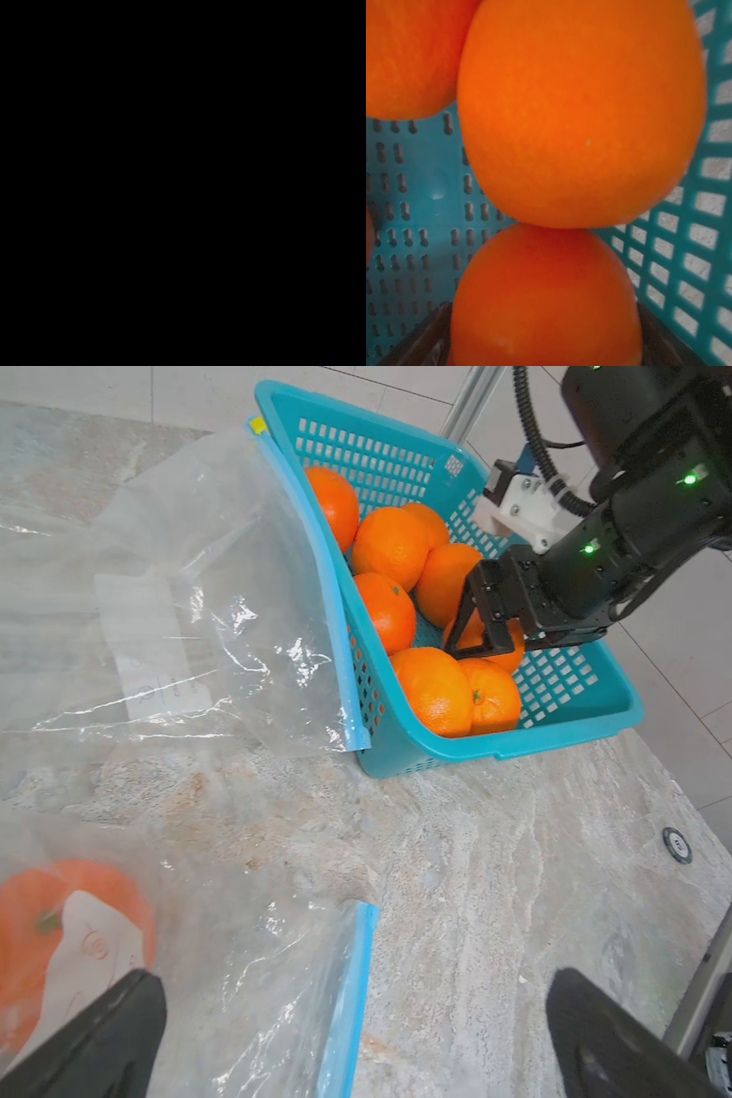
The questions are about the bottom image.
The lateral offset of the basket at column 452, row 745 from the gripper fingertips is 5.4 centimeters to the right.
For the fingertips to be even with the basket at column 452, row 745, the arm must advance 15.2 centimeters.
